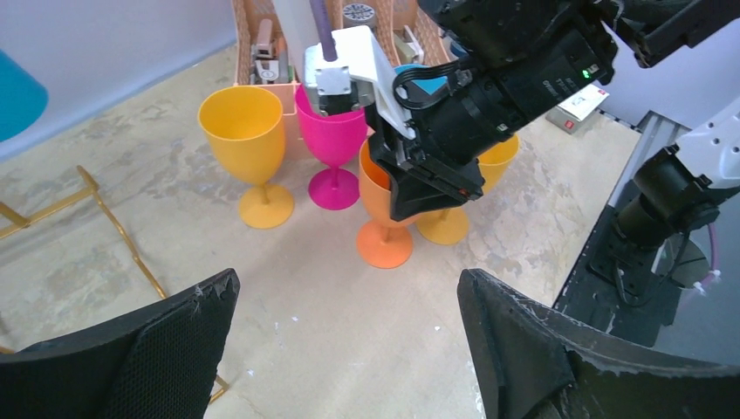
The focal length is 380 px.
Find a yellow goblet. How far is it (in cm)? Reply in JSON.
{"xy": [240, 113], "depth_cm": 41.4}
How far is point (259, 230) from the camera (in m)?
0.491
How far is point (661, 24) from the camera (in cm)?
18.1
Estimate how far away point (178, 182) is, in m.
0.524
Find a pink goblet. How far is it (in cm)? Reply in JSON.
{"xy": [335, 134], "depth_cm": 39.6}
